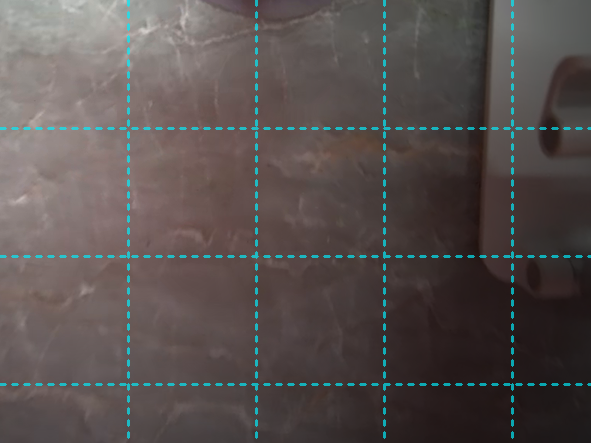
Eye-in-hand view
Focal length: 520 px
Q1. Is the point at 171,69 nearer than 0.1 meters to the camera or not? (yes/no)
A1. no

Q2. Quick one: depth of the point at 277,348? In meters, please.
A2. approximately 0.201 meters

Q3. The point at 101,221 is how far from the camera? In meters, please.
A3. approximately 0.184 meters

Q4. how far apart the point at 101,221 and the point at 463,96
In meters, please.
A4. approximately 0.134 meters

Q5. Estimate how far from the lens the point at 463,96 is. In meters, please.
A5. approximately 0.180 meters

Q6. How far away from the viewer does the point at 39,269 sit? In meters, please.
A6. approximately 0.187 meters

